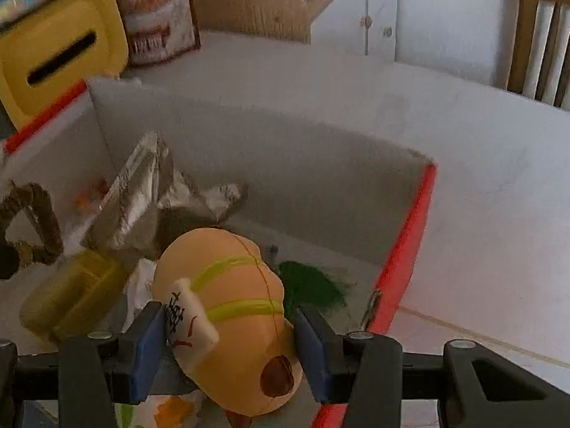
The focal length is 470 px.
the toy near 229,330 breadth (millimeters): 39
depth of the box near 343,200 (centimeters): 30
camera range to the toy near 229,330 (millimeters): 130
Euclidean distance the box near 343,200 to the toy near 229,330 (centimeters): 19
